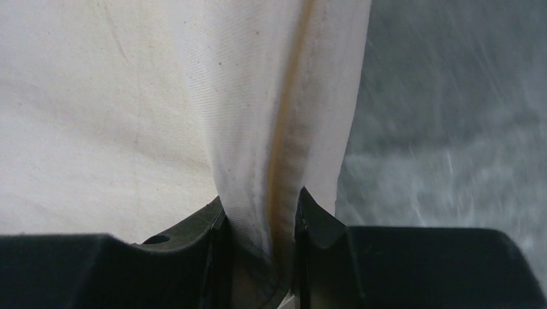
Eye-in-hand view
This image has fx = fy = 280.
Query: Depth estimate for the point at column 139, row 141, please. (in centimeters) Answer in JSON.
Result: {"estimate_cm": 17.1}
Query: i need the depth for the point at column 39, row 141
(in centimeters) Answer in JSON.
Result: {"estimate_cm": 19.6}
Query: Can you tell if the point at column 202, row 230 is closer to the camera than the point at column 456, row 136? Answer in JSON.
Result: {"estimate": true}
